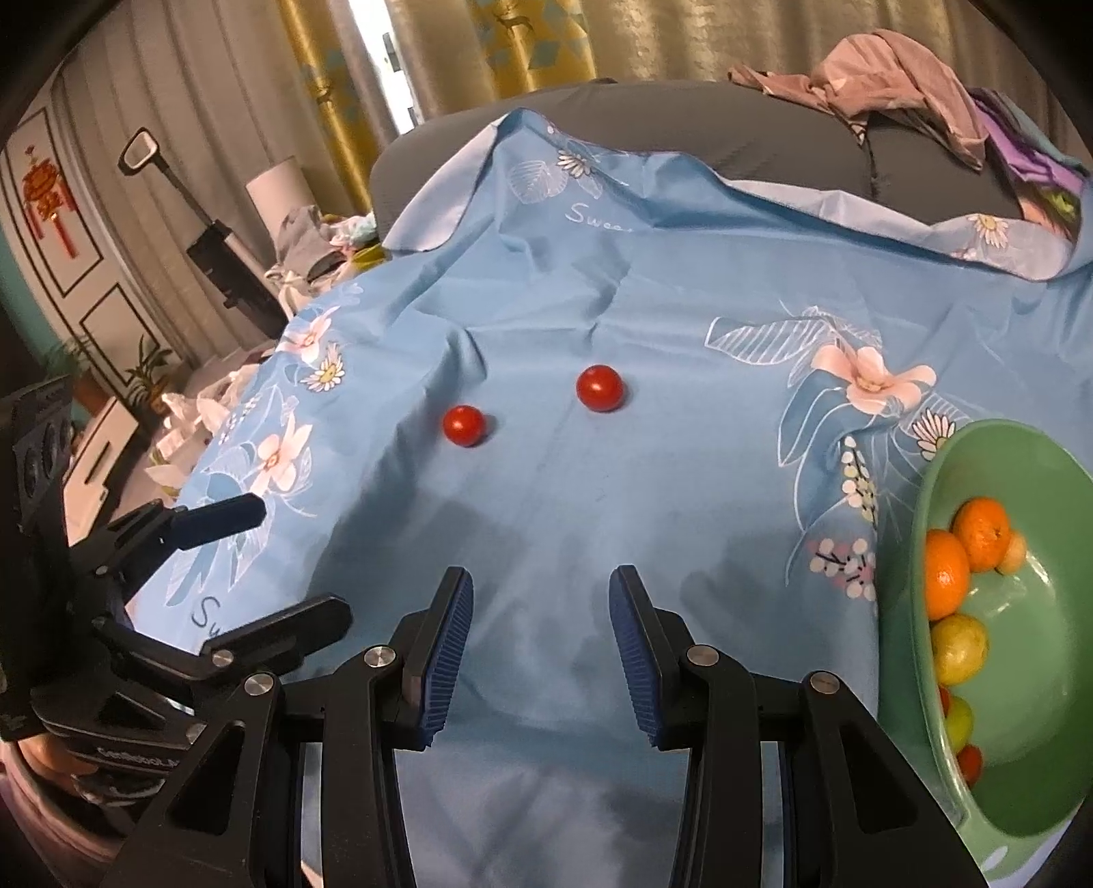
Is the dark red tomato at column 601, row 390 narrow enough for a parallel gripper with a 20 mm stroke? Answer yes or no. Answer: no
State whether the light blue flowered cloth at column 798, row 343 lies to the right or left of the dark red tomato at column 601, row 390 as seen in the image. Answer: right
